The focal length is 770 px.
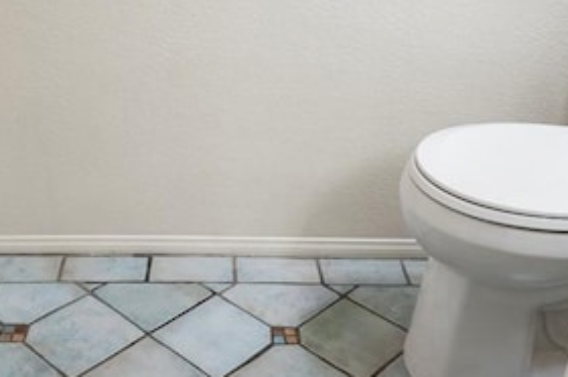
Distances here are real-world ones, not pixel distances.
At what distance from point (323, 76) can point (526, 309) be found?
0.66 meters

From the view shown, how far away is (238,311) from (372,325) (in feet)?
1.00

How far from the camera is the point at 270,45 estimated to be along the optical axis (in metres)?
1.70

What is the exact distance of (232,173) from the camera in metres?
1.85

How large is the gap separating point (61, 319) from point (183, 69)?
2.05 ft

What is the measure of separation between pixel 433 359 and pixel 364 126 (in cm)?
56

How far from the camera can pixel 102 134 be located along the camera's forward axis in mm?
1765

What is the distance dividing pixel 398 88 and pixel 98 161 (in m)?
0.72

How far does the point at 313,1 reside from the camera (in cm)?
166

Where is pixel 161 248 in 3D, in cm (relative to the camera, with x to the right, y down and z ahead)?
(-31, 15, 192)

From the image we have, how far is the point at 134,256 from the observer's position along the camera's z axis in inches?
75.4

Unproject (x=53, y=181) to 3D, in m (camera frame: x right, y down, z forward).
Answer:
(-0.56, -0.02, 1.81)

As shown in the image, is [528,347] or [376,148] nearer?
[528,347]

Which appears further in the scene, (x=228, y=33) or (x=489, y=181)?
(x=228, y=33)

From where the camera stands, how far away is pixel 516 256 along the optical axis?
1.31 meters

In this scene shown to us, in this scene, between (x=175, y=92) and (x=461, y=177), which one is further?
(x=175, y=92)

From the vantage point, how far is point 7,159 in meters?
1.77

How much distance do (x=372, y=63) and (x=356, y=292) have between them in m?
0.54

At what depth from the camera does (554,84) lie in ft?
5.96

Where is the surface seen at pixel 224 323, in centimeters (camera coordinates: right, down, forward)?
(-14, 30, 171)

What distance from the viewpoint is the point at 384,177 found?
1891 mm
